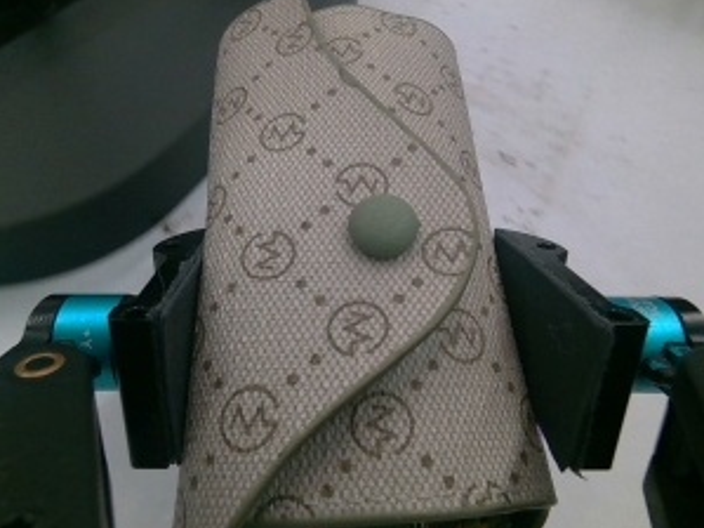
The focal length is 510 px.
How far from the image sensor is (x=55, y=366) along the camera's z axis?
0.210 feet

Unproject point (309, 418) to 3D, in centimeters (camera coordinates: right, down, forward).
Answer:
(-0.6, 2.1, 6.9)

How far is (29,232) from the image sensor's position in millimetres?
149

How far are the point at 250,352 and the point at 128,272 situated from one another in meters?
0.12

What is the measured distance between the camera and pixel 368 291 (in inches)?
3.03

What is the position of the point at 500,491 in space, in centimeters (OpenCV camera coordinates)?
(2.0, 3.1, 7.2)

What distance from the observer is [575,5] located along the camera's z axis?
332 millimetres

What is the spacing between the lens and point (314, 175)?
8.6 cm

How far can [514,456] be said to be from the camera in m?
0.08

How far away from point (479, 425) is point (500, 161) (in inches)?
7.01

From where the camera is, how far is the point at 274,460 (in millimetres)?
68

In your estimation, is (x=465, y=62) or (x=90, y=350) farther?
(x=465, y=62)

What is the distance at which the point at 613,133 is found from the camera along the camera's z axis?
0.26 meters

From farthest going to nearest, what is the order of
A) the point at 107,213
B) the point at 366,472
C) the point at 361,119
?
1. the point at 107,213
2. the point at 361,119
3. the point at 366,472

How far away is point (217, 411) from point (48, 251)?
121 mm

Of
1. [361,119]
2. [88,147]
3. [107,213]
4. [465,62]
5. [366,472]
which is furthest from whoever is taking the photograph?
[465,62]

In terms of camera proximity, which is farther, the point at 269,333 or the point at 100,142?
the point at 100,142

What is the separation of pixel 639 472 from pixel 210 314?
144 mm

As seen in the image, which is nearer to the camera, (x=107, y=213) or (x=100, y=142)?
(x=107, y=213)

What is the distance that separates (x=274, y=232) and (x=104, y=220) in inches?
4.31

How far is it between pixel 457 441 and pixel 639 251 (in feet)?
0.56

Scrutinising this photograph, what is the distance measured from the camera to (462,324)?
0.08 metres

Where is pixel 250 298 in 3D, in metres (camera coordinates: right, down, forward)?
(-0.016, 0.005, 0.078)
